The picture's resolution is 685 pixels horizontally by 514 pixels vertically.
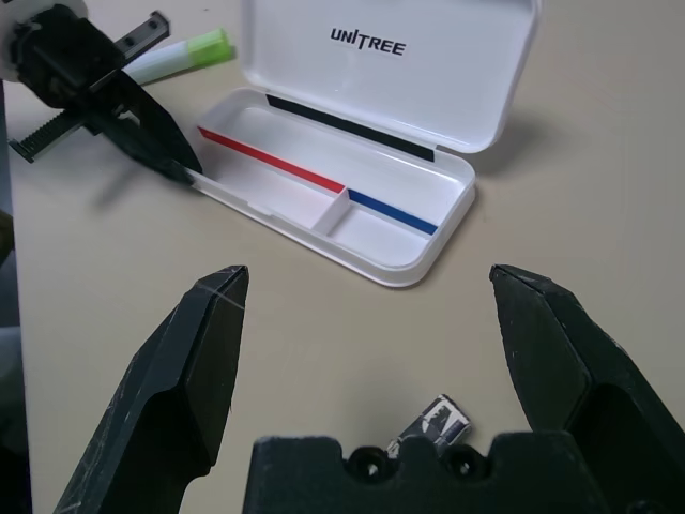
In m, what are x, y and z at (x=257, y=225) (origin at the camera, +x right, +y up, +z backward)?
(-0.048, 0.019, -0.255)

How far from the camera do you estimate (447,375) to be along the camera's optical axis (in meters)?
0.186

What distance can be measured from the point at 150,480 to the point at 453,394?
140mm

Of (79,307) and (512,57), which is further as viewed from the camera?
(79,307)

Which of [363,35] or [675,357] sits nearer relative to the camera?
[675,357]

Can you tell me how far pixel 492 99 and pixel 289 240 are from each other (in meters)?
0.134

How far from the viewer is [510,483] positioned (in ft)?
0.182

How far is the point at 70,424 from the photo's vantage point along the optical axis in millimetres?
202

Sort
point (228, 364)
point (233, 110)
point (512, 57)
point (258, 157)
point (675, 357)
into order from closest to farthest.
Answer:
1. point (228, 364)
2. point (675, 357)
3. point (512, 57)
4. point (258, 157)
5. point (233, 110)

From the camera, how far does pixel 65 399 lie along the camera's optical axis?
0.689 ft

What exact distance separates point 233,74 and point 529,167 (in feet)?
0.836

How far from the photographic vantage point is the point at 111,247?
0.872 feet

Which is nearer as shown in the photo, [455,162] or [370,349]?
[370,349]

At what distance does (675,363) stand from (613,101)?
0.169 m

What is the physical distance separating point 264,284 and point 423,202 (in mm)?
99

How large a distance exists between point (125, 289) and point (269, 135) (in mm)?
140

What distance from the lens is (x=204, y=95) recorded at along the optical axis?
1.142 feet

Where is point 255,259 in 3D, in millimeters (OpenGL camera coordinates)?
(-46, -2, -239)

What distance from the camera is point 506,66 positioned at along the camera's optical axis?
212 mm

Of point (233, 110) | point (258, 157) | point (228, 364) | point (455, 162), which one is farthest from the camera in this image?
point (233, 110)

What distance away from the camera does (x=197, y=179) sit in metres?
0.273

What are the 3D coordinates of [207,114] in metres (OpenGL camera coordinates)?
(-0.098, 0.107, -0.316)

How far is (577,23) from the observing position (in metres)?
0.311
